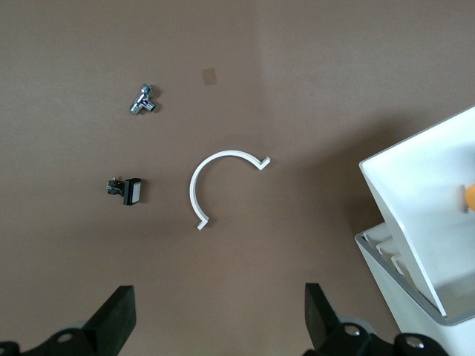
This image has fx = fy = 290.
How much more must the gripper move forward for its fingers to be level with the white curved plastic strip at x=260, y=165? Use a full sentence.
Looking down the gripper's axis, the fingertips are behind the white curved plastic strip at x=260, y=165 by 0.398 m.

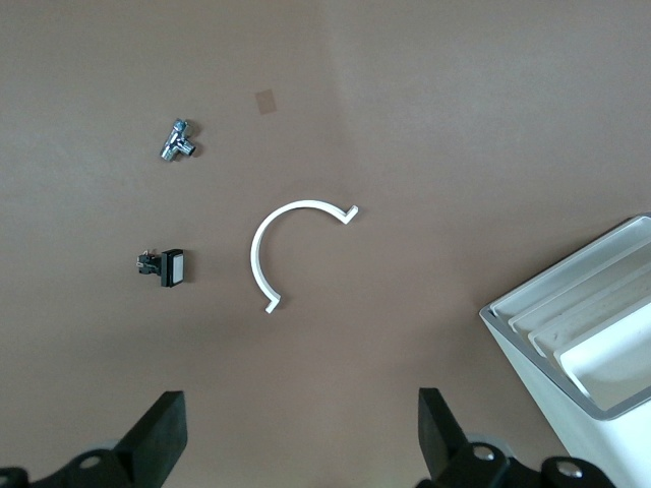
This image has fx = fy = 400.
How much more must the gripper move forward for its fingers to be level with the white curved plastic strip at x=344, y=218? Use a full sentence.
Looking down the gripper's axis, the fingertips are behind the white curved plastic strip at x=344, y=218 by 0.399 m.

